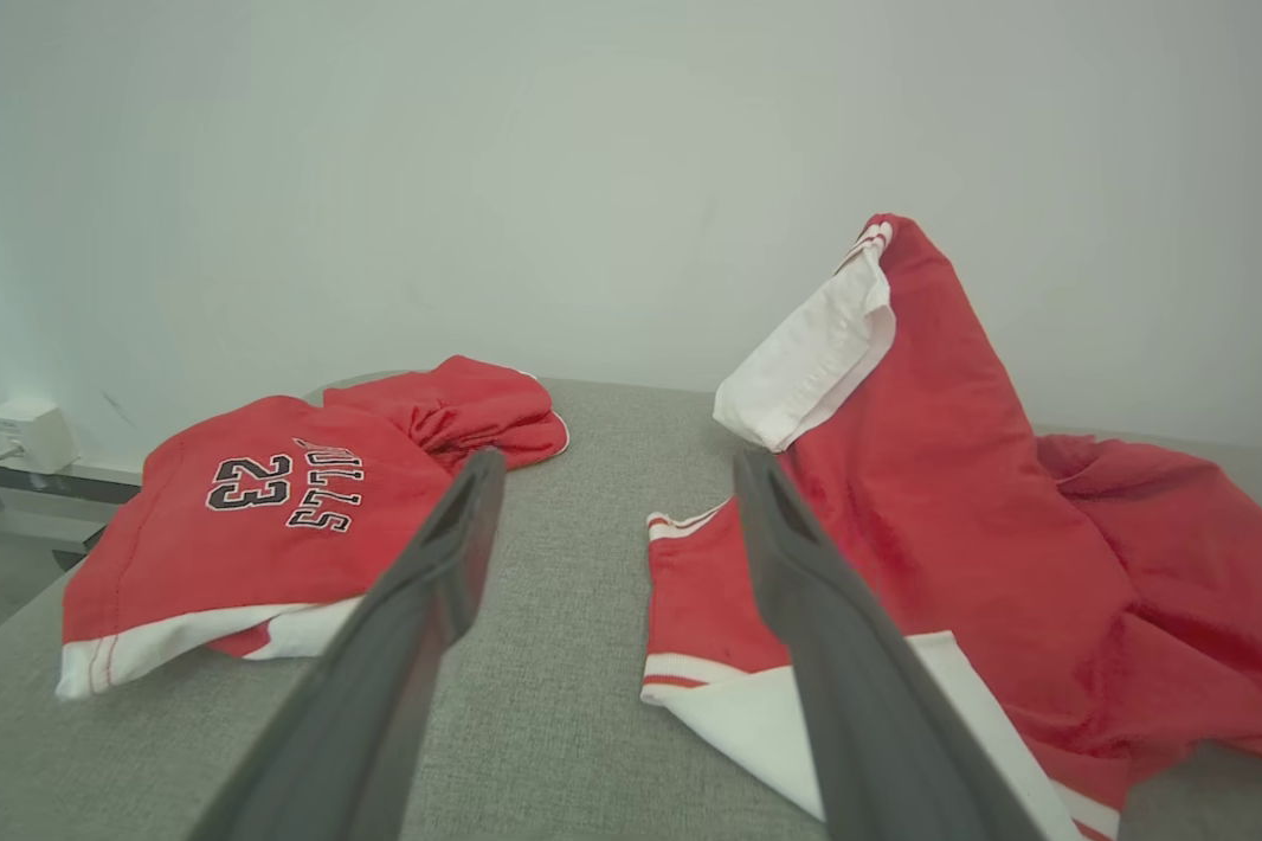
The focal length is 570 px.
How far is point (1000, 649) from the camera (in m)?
0.227
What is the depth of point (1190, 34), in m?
0.457
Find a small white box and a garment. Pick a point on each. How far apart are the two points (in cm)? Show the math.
Small white box: pixel (24, 422), depth ~ 72.8 cm
Garment: pixel (276, 511), depth ~ 24.8 cm
Offset across the image ~ 65.0 cm
Depth offset = 72.8 - 24.8 = 48.0 cm
Total distance = sqrt(offset across the image**2 + depth offset**2) = sqrt(65.0**2 + 48.0**2) = 80.8 cm
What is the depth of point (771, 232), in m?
0.569
